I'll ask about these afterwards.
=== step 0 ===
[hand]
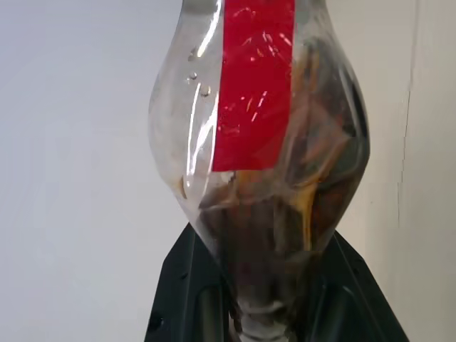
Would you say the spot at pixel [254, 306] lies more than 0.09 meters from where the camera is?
no
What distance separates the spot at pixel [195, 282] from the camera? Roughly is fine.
approximately 0.06 meters
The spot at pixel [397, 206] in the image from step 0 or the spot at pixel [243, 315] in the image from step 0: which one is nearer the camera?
the spot at pixel [243, 315] in the image from step 0
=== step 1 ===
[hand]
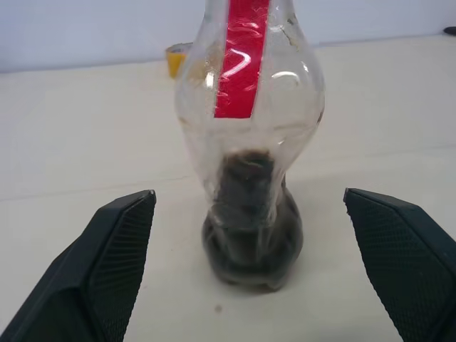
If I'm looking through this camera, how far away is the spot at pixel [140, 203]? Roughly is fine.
approximately 0.09 meters
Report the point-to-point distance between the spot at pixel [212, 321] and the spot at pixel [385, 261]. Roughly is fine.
approximately 0.08 meters
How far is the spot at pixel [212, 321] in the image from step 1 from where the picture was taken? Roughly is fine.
approximately 0.13 meters
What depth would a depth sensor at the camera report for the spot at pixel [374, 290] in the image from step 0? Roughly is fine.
approximately 0.06 meters
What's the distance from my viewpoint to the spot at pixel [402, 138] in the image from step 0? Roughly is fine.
approximately 0.28 meters
